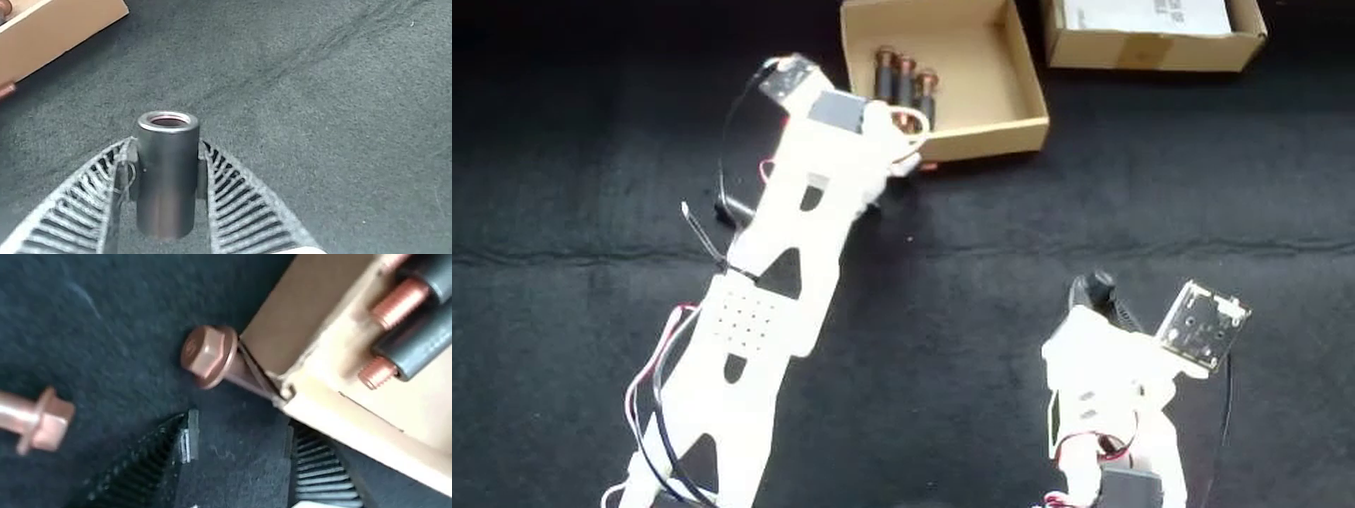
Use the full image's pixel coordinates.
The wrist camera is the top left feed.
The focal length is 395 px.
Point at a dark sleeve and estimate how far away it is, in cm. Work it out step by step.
Position in the image: (166, 177)
Edge pixels: (137, 171), (198, 178)
Apparent size = sqrt((198 - 137)^2 + (178 - 171)^2) = 61 px
Real size: about 1.9 cm
Depth = focal length * real size / apparent size = 395 * 1.9 / 61 = 12.3 cm
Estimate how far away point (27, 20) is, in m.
0.253
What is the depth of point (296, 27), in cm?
23.7
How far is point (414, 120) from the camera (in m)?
0.186
